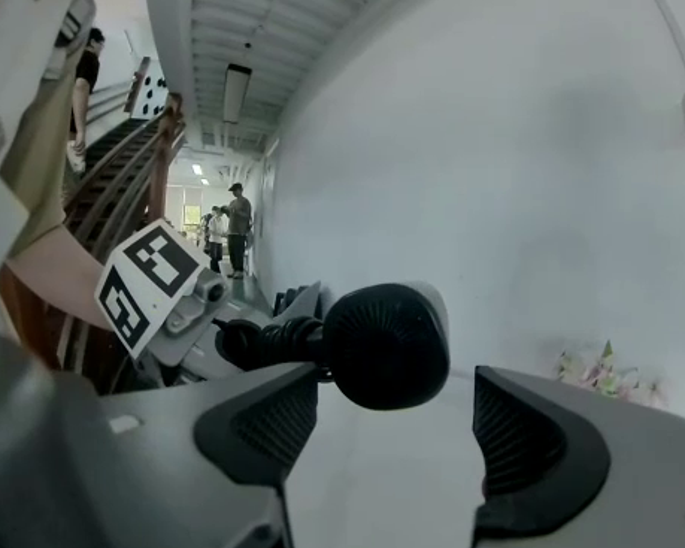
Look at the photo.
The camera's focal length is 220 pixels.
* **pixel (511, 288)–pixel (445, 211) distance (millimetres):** 275
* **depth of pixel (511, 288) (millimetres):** 410
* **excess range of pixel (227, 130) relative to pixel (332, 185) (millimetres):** 2048
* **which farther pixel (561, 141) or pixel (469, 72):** pixel (469, 72)
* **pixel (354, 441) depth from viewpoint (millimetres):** 326
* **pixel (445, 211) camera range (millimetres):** 558
